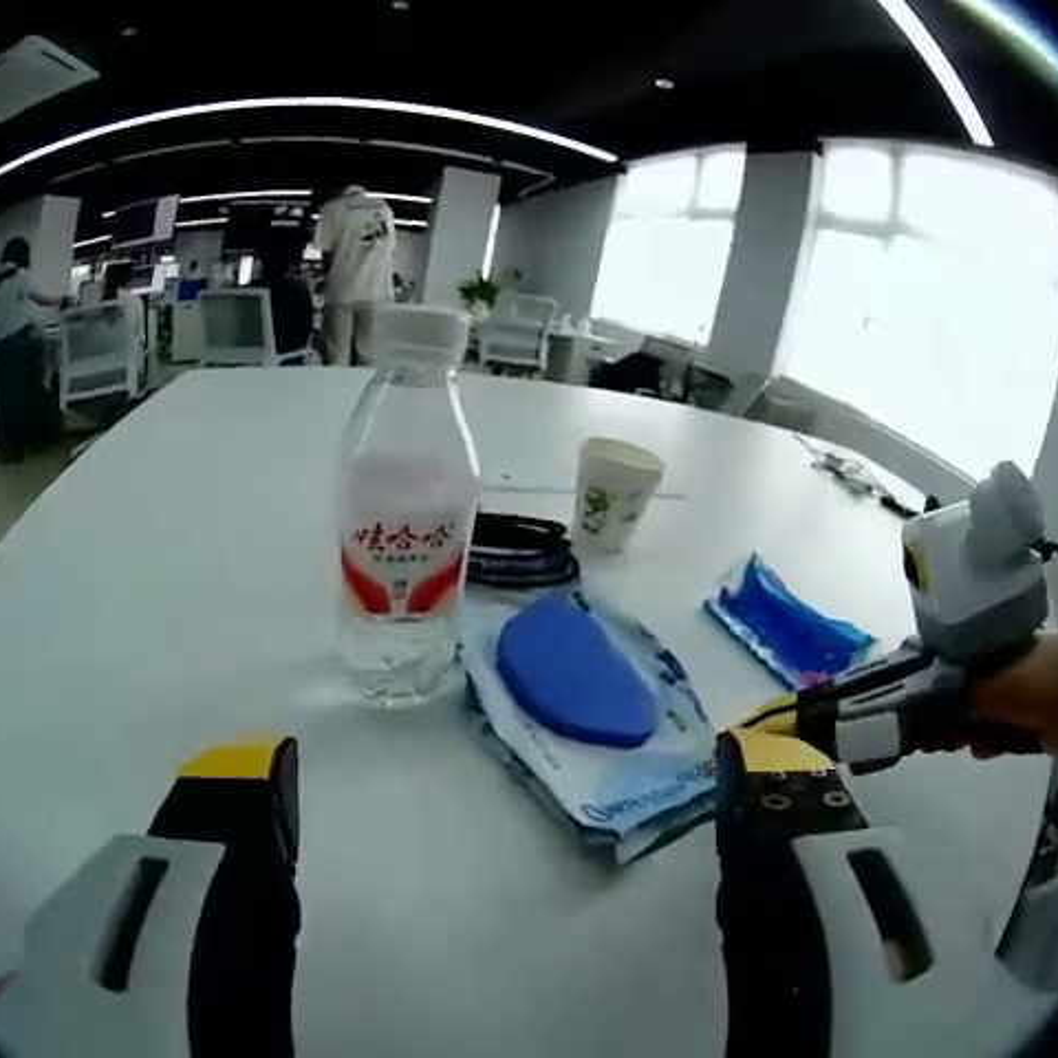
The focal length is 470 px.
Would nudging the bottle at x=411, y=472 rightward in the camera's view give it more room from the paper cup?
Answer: No
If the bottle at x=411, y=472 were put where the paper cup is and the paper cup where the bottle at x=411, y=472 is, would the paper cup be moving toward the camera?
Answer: Yes
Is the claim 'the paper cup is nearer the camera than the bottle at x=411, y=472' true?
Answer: No
